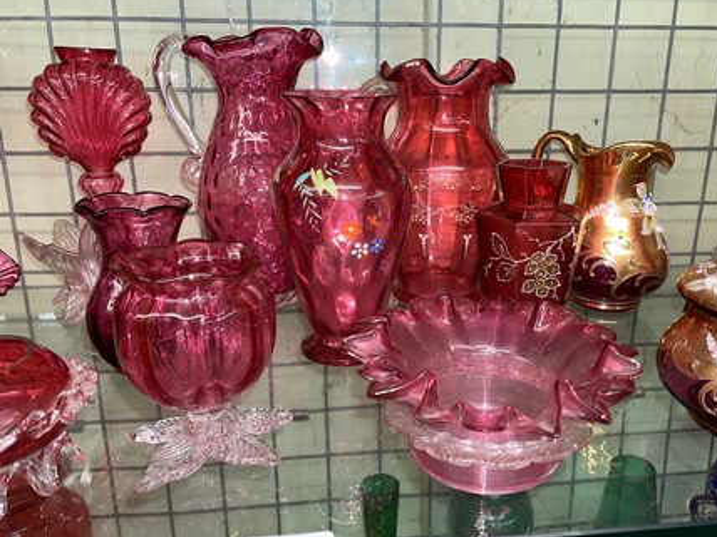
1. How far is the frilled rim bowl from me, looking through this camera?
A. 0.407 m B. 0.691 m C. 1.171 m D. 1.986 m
B
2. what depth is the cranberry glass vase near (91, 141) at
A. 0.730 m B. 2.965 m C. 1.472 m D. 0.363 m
A
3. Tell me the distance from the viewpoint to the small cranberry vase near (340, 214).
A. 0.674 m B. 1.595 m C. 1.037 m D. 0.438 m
A
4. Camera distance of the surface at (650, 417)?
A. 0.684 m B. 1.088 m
A
